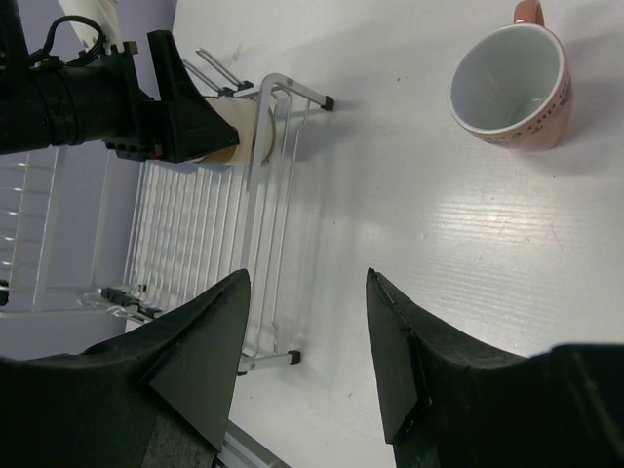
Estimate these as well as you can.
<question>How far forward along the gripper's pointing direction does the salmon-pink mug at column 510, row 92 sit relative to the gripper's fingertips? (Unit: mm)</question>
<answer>~182 mm.</answer>
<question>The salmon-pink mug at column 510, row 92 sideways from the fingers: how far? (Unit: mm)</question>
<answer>146 mm to the right.</answer>
